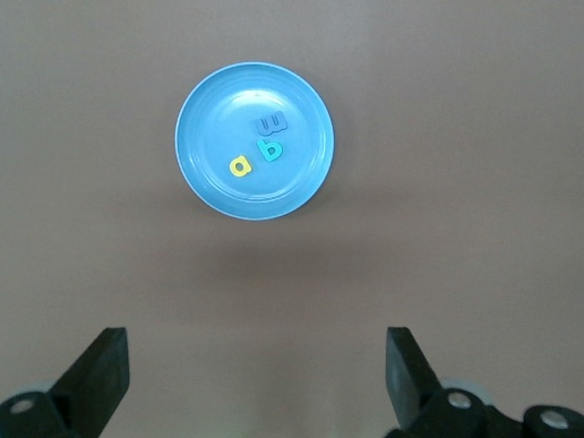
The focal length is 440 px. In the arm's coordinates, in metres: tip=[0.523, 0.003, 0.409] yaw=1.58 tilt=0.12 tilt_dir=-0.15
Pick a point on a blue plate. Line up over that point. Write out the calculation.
Blue plate: pixel (215, 121)
Spot straight below the gripper: (284, 154)
Offset right in the picture ≈ -0.086 m
Offset up in the picture ≈ 0.045 m
Picture right, in the arm's axes = (cos(yaw), sin(yaw)) = (cos(1.58), sin(1.58)) = (-0.009, 1.000)
Picture up, in the arm's axes = (-sin(yaw), cos(yaw)) = (-1.000, -0.009)
Move = offset right · picture right + offset up · picture up = -0.086 · (-0.009, 1.000) + 0.045 · (-1.000, -0.009) = (-0.044, -0.086) m
Goal = tip + move = (0.523, 0.003) + (-0.044, -0.086) = (0.479, -0.083) m
Distance to move = √((-0.044)² + (-0.086)²) = 0.097 m
Already lined up (within 0.02 m)? 0.097 ≥ 0.02, so no
